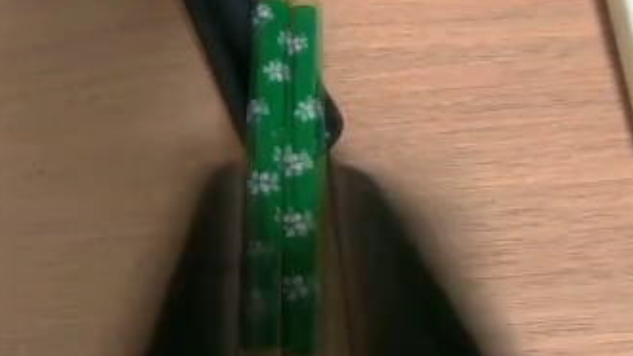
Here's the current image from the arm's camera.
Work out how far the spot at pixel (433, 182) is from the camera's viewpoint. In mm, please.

148 millimeters

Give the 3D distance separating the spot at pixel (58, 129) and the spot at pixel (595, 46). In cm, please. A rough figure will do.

13 centimeters

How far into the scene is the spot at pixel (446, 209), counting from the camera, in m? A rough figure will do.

0.15 meters

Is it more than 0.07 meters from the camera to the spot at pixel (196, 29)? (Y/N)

Y

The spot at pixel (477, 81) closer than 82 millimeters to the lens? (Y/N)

N

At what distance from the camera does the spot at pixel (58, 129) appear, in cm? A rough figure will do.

14 centimeters

